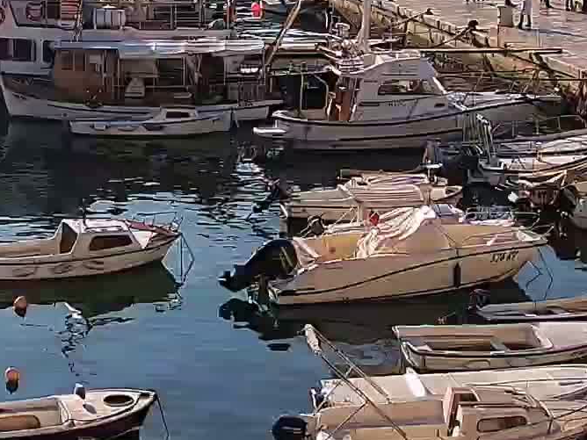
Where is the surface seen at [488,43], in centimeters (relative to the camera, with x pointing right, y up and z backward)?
(598, 543, -5083)

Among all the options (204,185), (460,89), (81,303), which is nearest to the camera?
(81,303)

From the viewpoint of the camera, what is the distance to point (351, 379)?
2424 cm

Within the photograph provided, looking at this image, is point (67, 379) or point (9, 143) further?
point (9, 143)

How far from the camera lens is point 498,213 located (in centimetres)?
3686

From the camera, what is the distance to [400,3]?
200ft

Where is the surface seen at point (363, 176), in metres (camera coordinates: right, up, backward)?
(1.57, 0.97, -37.24)

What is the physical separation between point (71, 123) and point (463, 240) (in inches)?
704

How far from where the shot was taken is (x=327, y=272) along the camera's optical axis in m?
30.1

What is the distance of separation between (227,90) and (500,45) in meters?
8.99

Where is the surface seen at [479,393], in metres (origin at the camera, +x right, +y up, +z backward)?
(2.63, -2.44, -23.65)

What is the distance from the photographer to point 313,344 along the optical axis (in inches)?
953

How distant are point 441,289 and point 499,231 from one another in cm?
165

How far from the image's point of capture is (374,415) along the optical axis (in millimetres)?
23169

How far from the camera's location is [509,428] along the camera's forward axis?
2302cm

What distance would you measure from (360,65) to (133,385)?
19.0 metres

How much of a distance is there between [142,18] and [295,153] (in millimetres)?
10312

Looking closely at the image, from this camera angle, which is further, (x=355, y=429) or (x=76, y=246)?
(x=76, y=246)

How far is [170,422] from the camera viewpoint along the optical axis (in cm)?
2496

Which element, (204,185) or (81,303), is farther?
(204,185)

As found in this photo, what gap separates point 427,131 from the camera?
4267 cm

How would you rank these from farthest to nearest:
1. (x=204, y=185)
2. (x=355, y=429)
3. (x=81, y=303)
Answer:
(x=204, y=185) → (x=81, y=303) → (x=355, y=429)

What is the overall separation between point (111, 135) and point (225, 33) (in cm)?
674
